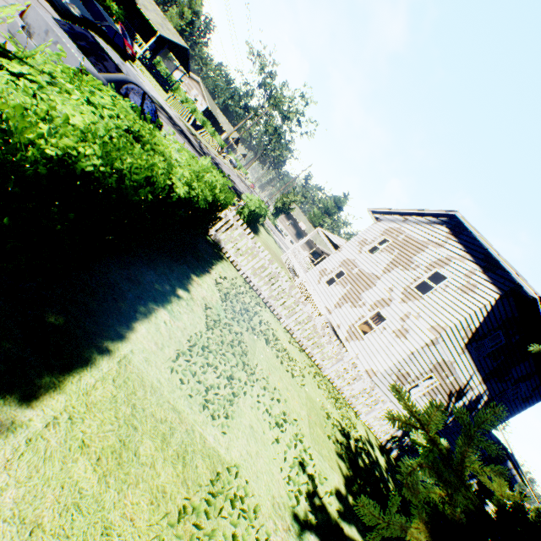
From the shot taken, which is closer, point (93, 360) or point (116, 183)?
point (116, 183)

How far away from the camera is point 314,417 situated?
6852 millimetres

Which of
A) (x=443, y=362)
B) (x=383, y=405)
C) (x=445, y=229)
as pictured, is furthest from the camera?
(x=445, y=229)

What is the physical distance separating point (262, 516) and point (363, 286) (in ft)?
46.7

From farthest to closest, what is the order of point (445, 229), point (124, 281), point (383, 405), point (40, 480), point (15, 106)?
point (445, 229)
point (383, 405)
point (124, 281)
point (40, 480)
point (15, 106)

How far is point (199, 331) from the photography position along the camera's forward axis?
16.1 ft

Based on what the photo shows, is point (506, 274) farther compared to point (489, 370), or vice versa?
point (489, 370)

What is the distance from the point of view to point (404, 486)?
249 centimetres

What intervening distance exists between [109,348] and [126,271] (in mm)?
1540

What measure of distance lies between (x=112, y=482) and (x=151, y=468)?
42 cm

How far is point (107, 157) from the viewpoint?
2.13m

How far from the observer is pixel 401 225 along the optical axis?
17.9 m

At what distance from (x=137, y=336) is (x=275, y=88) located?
6661cm

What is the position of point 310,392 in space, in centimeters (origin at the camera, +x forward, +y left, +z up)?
(784, -116, -354)

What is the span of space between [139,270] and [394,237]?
16672mm

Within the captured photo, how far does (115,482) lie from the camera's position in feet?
7.48

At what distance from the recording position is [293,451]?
195 inches

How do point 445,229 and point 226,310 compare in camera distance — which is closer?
point 226,310

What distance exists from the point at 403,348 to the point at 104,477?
12.4 m

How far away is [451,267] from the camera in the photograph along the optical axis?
13.4 m

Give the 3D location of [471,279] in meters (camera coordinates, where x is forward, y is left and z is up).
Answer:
(12.34, -9.16, -0.40)

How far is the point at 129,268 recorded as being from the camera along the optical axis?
4.41 meters

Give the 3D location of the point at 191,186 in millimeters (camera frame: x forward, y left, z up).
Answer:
(3994, 1167, 1242)
